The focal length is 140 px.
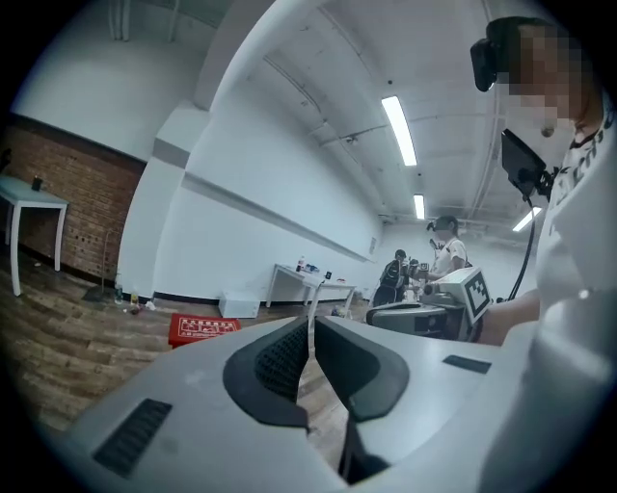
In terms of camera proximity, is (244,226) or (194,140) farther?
(244,226)

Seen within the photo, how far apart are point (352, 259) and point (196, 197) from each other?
12.274ft

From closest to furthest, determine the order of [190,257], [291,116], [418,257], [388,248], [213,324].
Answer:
[213,324] < [190,257] < [291,116] < [418,257] < [388,248]

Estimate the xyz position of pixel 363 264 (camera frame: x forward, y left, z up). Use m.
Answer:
(4.580, -1.722, -0.616)

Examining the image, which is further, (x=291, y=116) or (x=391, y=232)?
(x=391, y=232)

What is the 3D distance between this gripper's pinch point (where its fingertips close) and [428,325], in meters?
0.156

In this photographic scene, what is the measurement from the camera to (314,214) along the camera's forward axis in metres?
2.574

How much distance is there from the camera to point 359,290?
4563mm

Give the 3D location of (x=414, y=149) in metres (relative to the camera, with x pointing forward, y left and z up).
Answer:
(1.568, -1.438, 1.344)

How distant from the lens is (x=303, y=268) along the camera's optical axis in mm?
2530

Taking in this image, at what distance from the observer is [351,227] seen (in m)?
3.522

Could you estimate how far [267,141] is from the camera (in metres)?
1.725

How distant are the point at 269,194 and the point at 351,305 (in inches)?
127.54

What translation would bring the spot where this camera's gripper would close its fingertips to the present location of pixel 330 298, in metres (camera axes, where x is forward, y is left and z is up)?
(3.348, -0.462, -1.245)

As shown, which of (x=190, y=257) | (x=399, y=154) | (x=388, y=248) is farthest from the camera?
(x=388, y=248)

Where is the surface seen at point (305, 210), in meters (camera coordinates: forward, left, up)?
(2.412, 0.101, 0.594)

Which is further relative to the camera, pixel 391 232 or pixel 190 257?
pixel 391 232

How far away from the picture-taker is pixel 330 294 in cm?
343.4

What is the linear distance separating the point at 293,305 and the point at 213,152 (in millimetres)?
2681

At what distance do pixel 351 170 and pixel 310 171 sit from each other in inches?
47.67

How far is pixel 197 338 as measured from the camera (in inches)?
18.36

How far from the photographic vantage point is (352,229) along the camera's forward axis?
3574 mm

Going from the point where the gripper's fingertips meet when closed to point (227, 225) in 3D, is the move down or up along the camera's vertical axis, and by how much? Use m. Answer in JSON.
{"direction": "up", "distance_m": 0.308}

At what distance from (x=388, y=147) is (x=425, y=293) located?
118.36 inches

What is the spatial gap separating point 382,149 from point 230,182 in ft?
8.657

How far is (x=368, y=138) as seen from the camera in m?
2.149

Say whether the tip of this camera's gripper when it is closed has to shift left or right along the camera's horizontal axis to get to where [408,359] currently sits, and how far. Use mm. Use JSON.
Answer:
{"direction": "right", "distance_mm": 33}
